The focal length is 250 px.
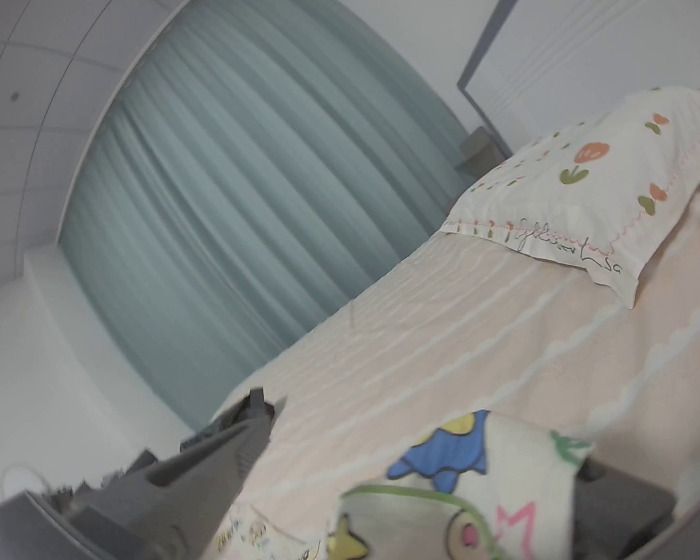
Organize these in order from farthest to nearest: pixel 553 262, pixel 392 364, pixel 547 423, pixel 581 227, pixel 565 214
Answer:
pixel 392 364 → pixel 553 262 → pixel 565 214 → pixel 581 227 → pixel 547 423

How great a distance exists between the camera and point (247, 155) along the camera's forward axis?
1348mm

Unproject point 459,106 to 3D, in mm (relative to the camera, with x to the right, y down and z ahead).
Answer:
(513, -845, 1008)

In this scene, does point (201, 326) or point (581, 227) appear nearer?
point (581, 227)

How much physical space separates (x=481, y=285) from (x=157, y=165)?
2069 millimetres

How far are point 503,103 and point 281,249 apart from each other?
50.69 inches

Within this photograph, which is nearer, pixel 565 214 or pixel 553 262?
pixel 565 214

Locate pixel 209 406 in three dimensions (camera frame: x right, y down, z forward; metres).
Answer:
(-1.283, 1.107, 1.936)

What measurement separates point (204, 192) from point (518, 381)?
1.77m

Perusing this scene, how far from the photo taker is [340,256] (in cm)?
141.9

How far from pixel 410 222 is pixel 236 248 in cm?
106.0

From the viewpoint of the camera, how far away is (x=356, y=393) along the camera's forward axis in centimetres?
38.7

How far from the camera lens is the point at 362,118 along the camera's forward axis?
1231 millimetres

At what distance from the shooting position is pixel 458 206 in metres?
0.69

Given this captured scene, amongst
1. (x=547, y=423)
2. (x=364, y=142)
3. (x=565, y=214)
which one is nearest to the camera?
(x=547, y=423)

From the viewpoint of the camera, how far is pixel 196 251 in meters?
1.55

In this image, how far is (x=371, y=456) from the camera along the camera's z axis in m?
0.24

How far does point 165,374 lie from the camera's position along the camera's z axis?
193.1 cm

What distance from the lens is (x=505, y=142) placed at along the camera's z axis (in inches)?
32.39

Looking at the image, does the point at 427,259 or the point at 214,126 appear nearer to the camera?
the point at 427,259

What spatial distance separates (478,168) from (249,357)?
6.045 ft

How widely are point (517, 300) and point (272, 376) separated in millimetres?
958

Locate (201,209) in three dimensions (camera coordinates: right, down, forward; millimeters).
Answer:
(-955, -460, 1471)
